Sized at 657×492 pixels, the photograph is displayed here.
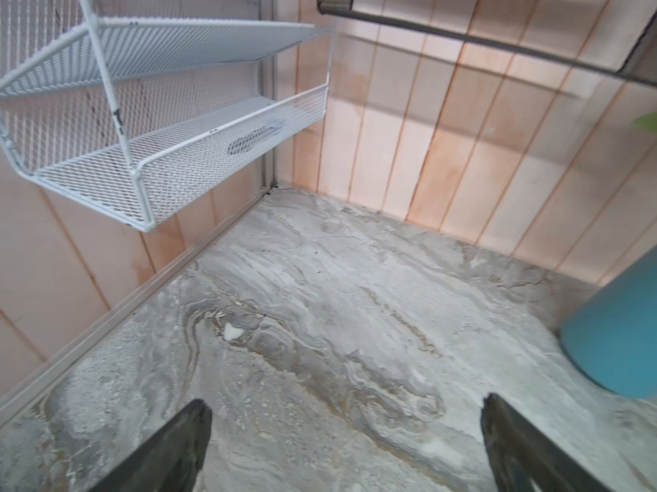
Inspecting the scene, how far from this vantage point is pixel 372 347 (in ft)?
0.982

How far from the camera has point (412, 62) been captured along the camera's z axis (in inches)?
15.97

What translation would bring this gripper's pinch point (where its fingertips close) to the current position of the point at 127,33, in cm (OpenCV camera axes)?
(-11.2, -16.0, 6.5)

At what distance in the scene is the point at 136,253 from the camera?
36.0cm

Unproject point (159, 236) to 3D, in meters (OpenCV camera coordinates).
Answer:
(-0.223, -0.011, 0.381)

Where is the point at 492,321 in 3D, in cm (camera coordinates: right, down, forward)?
(21.3, 9.2, 34.3)

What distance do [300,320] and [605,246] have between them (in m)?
0.507

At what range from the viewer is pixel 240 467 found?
0.699 ft

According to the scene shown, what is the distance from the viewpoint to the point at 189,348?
0.918 feet

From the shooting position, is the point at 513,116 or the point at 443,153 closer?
the point at 513,116

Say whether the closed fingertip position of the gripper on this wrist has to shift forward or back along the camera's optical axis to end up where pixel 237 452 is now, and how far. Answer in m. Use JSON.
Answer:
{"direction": "forward", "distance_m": 0.127}

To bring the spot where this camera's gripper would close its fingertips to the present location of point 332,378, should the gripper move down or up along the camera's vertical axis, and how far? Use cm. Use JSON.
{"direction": "down", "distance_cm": 7.0}

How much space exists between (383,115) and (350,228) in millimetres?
183

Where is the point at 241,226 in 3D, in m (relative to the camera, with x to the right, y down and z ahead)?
(-0.131, -0.028, 0.431)

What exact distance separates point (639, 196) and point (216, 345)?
0.602 meters

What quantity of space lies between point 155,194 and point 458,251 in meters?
0.417

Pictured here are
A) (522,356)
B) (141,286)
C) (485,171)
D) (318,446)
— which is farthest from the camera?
(485,171)

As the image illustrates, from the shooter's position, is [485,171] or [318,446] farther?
[485,171]

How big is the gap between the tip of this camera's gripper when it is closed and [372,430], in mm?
181

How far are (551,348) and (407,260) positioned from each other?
0.671ft

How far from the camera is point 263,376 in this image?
0.872 ft

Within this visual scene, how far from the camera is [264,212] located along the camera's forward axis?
1.524 feet

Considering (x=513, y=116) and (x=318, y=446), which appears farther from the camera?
(x=513, y=116)

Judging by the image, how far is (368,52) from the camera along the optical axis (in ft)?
1.378

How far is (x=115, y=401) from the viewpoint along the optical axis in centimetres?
24.0

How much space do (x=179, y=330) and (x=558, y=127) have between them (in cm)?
54.6

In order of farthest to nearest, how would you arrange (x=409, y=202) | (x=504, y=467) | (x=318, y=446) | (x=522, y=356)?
(x=409, y=202) → (x=522, y=356) → (x=318, y=446) → (x=504, y=467)
